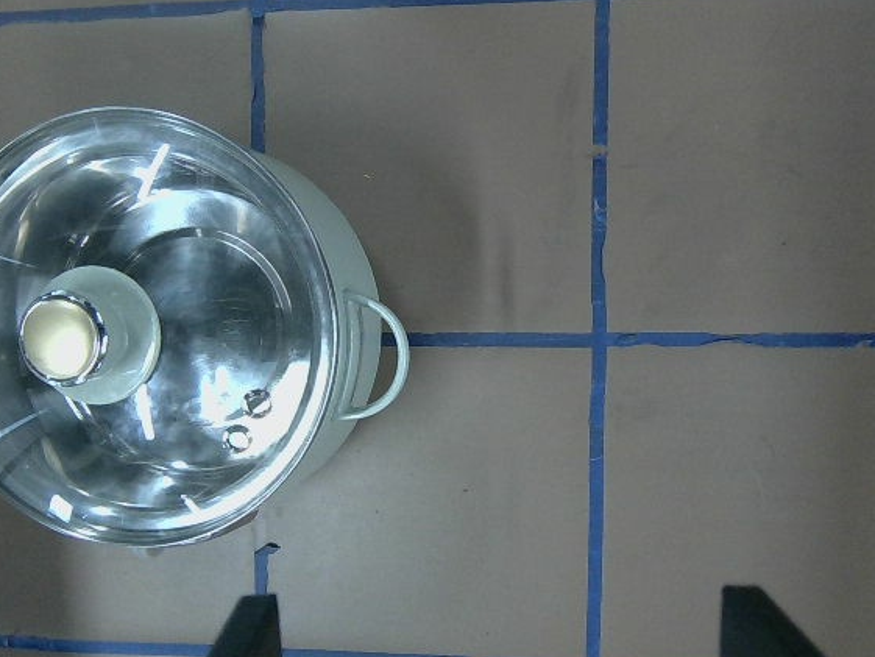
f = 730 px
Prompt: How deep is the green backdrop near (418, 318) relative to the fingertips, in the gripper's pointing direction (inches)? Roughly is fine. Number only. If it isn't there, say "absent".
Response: absent

